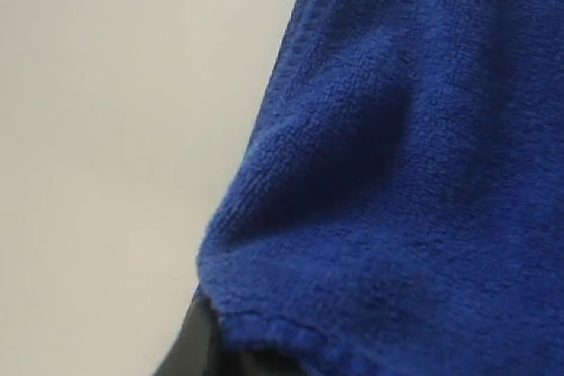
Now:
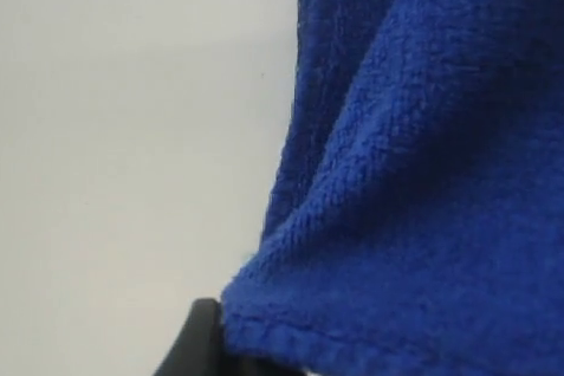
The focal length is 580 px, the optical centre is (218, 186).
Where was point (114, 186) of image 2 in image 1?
[31, 301]
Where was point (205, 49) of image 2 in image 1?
[135, 234]
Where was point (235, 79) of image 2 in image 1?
[149, 266]
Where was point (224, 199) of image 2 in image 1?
[113, 348]
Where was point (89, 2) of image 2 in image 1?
[61, 157]
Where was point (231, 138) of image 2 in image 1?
[132, 306]
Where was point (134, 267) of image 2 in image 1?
[25, 372]
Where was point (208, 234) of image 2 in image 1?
[92, 370]
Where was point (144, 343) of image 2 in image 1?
out of view
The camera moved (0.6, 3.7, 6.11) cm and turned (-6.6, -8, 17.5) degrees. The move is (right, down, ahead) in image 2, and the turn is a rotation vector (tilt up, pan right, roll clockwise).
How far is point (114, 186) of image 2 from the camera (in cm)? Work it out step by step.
Match in image 1: (31, 301)
Lens distortion: small
With the camera's turn undone = (31, 301) rotated by (6.6, 8, -17.5) degrees = (149, 268)
Parallax in y = 268 − 186 = 82 px
Pixels from centre = 268 − 186 = 82 px
Depth = (focal length × move down − pixels from centre × move ahead) ÷ parallax = (580 × 3.7 − 82 × 6.11) ÷ 82 = (2146 − 501.02) ÷ 82 = 1644.98 ÷ 82 = 20.1 cm
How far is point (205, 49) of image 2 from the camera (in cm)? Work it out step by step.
Match in image 1: (135, 234)
Lens distortion: small
With the camera's turn undone = (135, 234) rotated by (6.6, 8, -17.5) degrees = (223, 178)
Parallax in y = 178 − 49 = 129 px
Pixels from centre = 178 − 186 = -8 px
Depth = (focal length × move down − pixels from centre × move ahead) ÷ parallax = (580 × 3.7 − (-8) × 6.11) ÷ 129 = (2146 − (-48.88)) ÷ 129 = 2194.88 ÷ 129 = 17.0 cm
